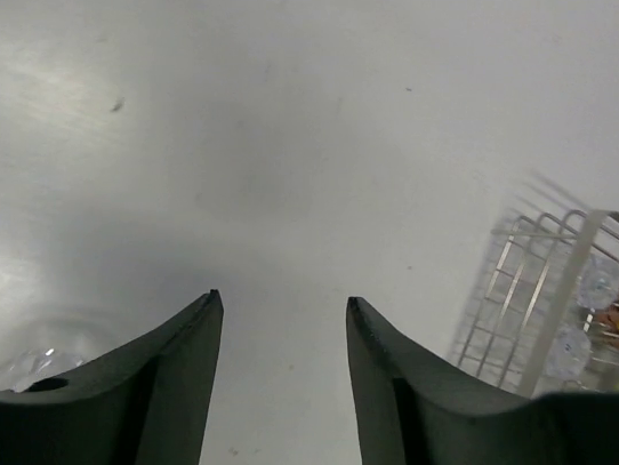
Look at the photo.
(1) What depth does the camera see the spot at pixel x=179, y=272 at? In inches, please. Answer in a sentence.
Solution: The camera sees the spot at pixel x=179, y=272 at a depth of 12.8 inches.
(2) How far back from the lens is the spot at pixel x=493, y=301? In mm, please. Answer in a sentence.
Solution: The distance between the lens and the spot at pixel x=493, y=301 is 475 millimetres.
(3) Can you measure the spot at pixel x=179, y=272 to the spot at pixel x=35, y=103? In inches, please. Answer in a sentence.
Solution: Measured in 3D, the distance from the spot at pixel x=179, y=272 to the spot at pixel x=35, y=103 is 5.6 inches.
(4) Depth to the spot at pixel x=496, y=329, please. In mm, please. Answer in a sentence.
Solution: In this image, the depth of the spot at pixel x=496, y=329 is roughly 482 millimetres.
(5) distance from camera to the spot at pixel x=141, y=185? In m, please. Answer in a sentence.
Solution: The camera is separated from the spot at pixel x=141, y=185 by 0.305 metres.
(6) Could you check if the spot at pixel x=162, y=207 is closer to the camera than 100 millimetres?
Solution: no
